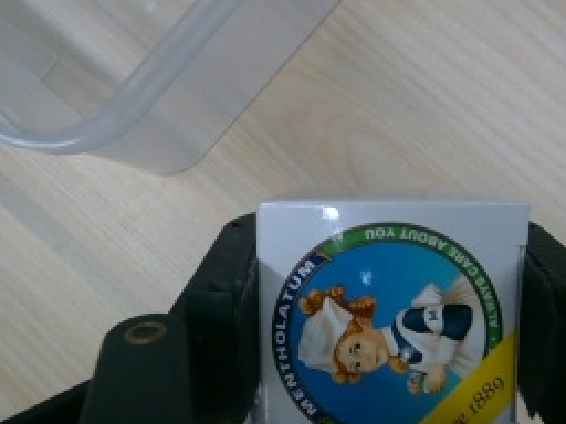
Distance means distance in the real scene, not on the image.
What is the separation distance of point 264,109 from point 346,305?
189 millimetres

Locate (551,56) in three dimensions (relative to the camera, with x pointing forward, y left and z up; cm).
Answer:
(23.7, -14.0, 8.2)

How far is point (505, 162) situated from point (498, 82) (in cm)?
4.2

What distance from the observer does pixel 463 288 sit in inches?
3.05

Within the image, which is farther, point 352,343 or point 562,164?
point 562,164

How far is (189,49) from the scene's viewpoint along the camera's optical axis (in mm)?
157

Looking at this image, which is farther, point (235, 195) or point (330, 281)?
point (235, 195)

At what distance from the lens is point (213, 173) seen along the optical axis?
0.256m

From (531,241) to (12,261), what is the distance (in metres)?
0.261

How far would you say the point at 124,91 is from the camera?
6.16 inches

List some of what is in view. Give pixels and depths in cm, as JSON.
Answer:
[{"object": "small square Mentholatum box", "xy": [385, 330], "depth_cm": 7.9}]

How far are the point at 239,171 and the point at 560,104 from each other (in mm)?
170

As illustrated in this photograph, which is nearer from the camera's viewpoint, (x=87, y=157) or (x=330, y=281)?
(x=330, y=281)

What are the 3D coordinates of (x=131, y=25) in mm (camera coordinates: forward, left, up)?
(266, 79, 99)

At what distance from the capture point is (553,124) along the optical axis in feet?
0.772

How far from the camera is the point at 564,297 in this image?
67 mm

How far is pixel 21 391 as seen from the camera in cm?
26.1

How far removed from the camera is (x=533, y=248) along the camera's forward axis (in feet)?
0.263
